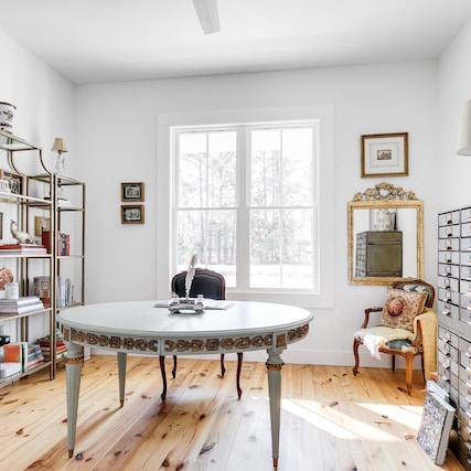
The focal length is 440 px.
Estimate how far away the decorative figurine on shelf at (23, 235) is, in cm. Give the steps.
Edge pixels: (10, 220), (35, 243)
True size ≈ 28.1 cm
Size in pixels = √((35 - 10)² + (243 - 220)²) = 34 px
Distance = focal length · true size / size in pixels = 440 · 28.1 / 34 = 363.6 cm
